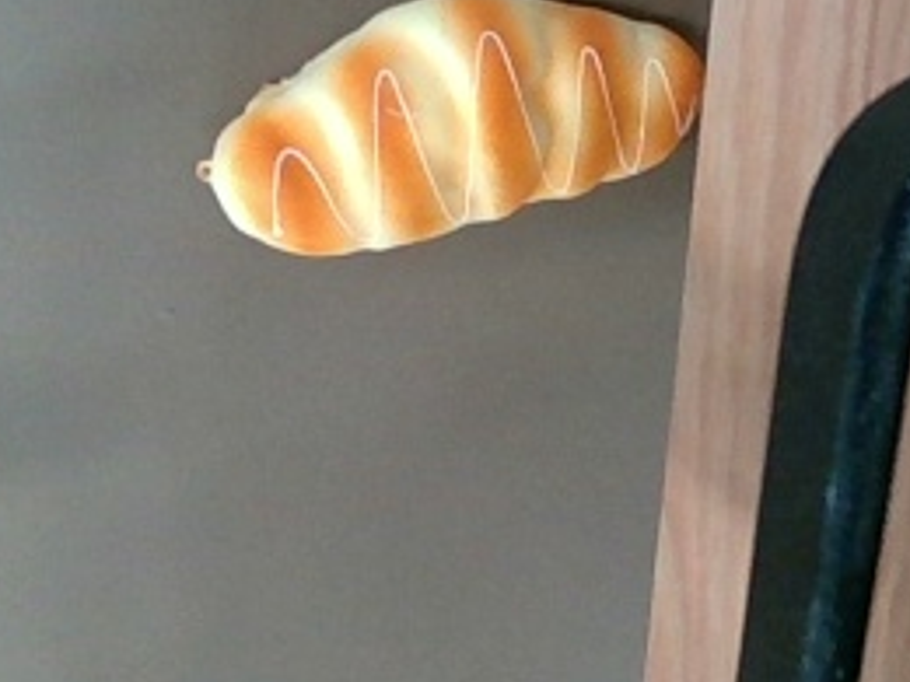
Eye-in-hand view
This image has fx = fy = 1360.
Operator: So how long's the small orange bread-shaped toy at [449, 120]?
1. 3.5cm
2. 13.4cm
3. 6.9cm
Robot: 2. 13.4cm
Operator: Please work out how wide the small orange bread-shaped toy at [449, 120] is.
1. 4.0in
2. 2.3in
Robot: 2. 2.3in
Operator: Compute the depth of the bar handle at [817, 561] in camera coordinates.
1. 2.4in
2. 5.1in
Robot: 2. 5.1in
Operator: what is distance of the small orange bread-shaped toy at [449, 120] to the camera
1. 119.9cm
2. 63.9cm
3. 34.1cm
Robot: 3. 34.1cm
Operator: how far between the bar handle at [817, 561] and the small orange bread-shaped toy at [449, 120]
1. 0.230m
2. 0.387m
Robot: 1. 0.230m
